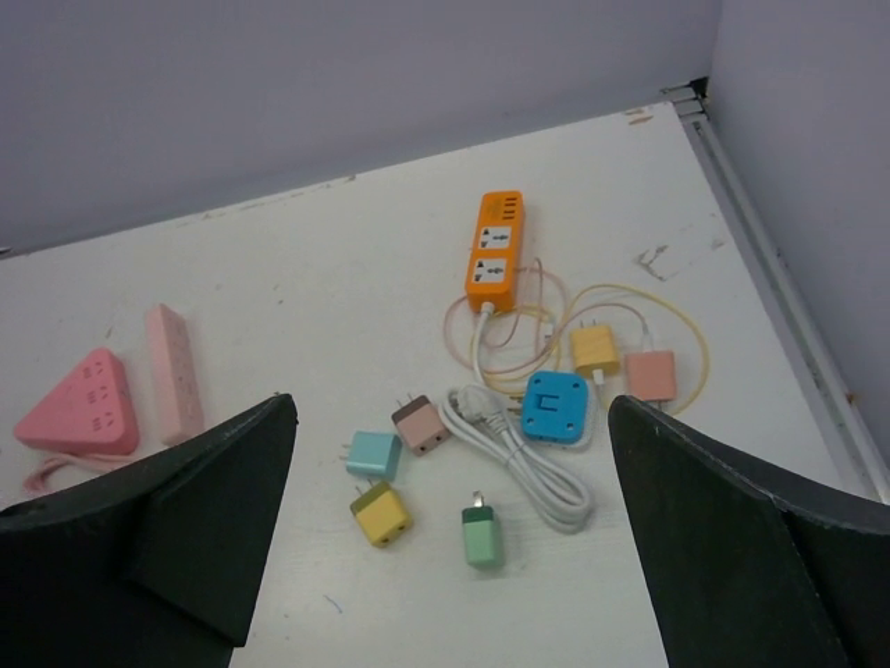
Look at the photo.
Query: I'm curious, which is larger in real life, the teal plug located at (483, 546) or the orange power strip located at (492, 272)?
Result: the orange power strip
Query: In screen terms, is the darker pink triangular socket block located at (88, 416) up or down from the teal plug?
Result: up
Query: The darker pink triangular socket block located at (88, 416) is fixed in place; which horizontal direction should the orange power strip located at (492, 272) be shifted to reach it?
Result: left
Query: Which vertical direction in the image is the teal plug from the pale pink power strip located at (177, 402)? Answer up or down.
Result: down
Query: For a robot that picked up the pale pink power strip located at (177, 402), which way would it carry it to reach the orange power strip located at (492, 272), left or right in the frame?
Result: right
Query: Check this for me: is the blue cube socket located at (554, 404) narrower than 0.044 metres? (Y/N)
Result: N
Query: Would a person carrying the darker pink triangular socket block located at (88, 416) over to the blue cube socket have to move it toward the right or the left side of the photo?
Result: right
